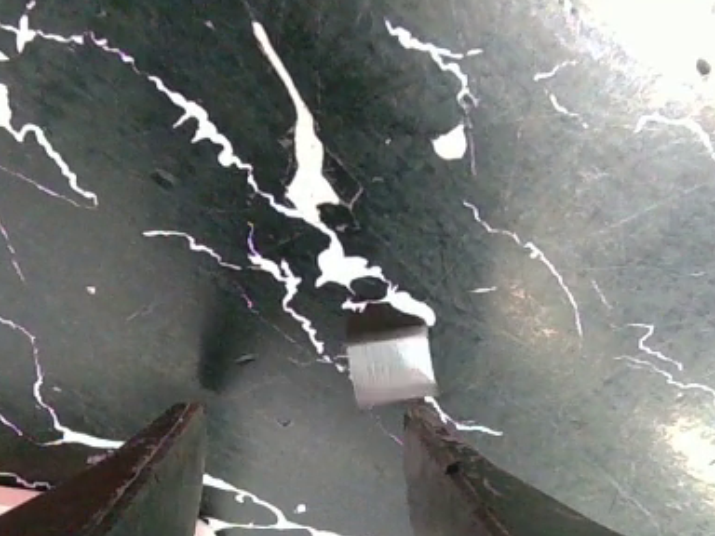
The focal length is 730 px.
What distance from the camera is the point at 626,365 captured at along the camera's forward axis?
14.9 centimetres

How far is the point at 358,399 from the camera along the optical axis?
155 millimetres

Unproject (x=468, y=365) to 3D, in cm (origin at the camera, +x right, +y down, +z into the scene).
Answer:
(2.3, 2.0, 15.0)

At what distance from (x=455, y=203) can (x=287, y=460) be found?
0.070 metres

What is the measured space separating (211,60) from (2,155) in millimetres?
44

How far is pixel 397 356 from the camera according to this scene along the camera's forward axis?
150mm

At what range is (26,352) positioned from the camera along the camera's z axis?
0.152 m

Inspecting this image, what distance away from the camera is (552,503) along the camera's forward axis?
0.305 feet

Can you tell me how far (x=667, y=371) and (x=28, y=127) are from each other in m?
0.133

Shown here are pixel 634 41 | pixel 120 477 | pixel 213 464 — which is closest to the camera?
pixel 120 477

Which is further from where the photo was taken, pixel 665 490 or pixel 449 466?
pixel 665 490

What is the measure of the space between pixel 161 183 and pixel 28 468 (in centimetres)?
8.3

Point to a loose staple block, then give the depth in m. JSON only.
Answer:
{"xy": [390, 365], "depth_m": 0.151}

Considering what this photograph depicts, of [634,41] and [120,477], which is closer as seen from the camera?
[120,477]

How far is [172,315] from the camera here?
0.483 ft

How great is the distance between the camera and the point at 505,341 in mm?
148

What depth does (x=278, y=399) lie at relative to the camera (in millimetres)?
156

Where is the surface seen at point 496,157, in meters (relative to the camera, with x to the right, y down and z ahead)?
(0.024, -0.019, 0.132)
